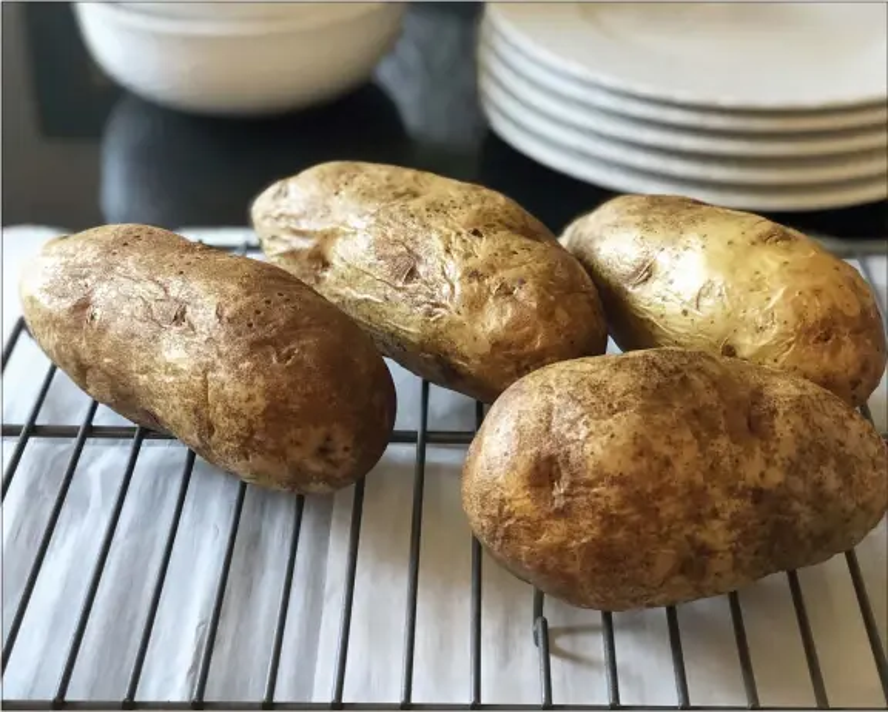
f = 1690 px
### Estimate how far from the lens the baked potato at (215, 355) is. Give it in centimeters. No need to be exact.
51 centimeters

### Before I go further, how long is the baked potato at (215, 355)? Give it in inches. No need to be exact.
5 inches

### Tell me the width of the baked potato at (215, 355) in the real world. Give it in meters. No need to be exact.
0.06 meters

